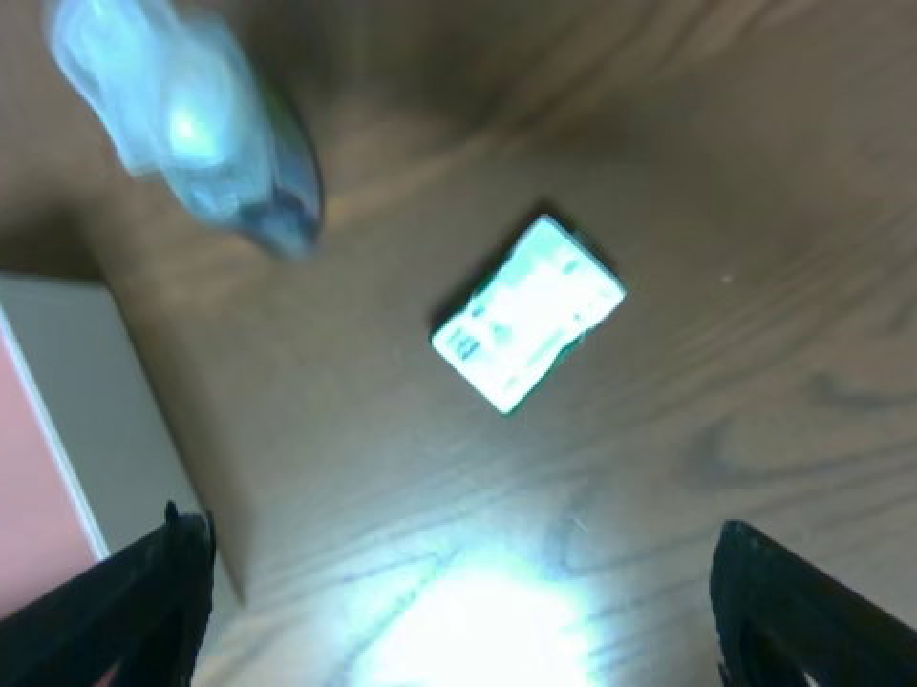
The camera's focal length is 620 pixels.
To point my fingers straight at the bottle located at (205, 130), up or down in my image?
up
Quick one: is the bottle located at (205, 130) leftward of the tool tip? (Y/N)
Y
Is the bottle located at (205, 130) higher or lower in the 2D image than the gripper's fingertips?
higher
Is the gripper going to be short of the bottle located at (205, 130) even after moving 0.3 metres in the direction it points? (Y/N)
N
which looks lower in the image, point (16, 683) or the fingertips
point (16, 683)
